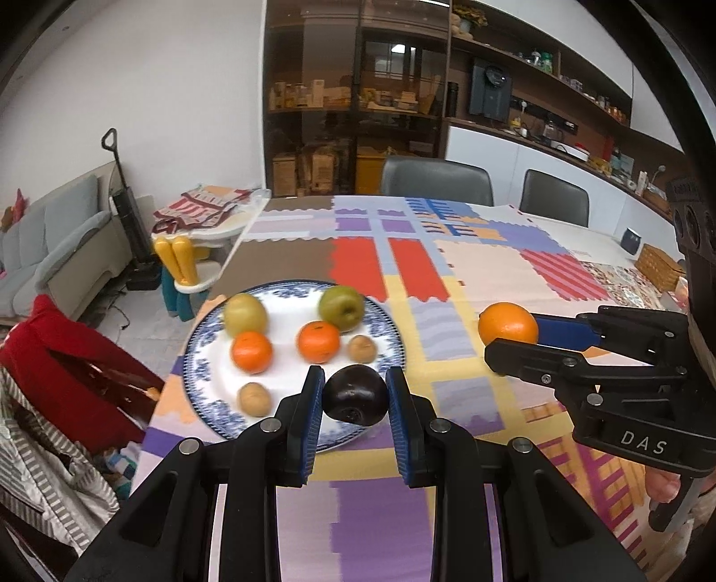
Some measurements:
| point (491,205) vs the dark plum at pixel (355,394) closest | the dark plum at pixel (355,394) |
| measured distance the patchwork tablecloth at pixel (492,278) to point (167,199) | 1891 millimetres |
| the dark plum at pixel (355,394) ↔ point (511,123) distance | 1851 millimetres |
| distance camera to the patchwork tablecloth at pixel (492,278) | 396 millimetres |
| point (296,257) range from camera | 413 millimetres |
| depth to point (167,199) | 1410 millimetres |
